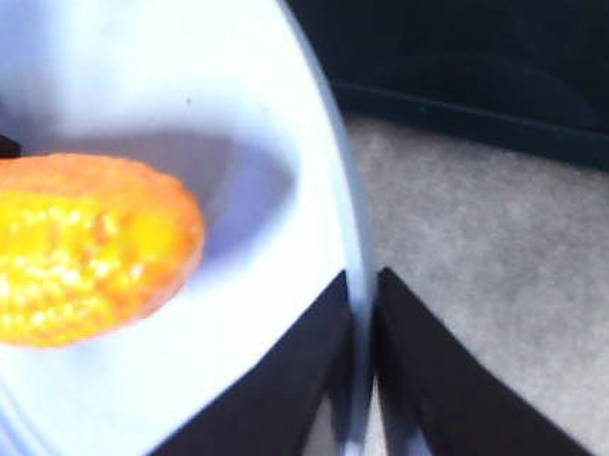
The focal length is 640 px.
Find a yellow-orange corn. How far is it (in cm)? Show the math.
Pixel: (52, 249)
Endpoints: (49, 156), (49, 345)
Span in pixels = 345 - 156 = 189 px
Physical span ≈ 4.4 cm
Distance = focal length · physical span / span in pixels = 640 · 4.4 / 189 = 14.9 cm
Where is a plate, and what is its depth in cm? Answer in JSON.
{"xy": [83, 10], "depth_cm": 16.4}
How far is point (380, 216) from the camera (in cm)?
23.5
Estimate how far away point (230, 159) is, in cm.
14.9
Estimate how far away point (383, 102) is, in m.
0.233
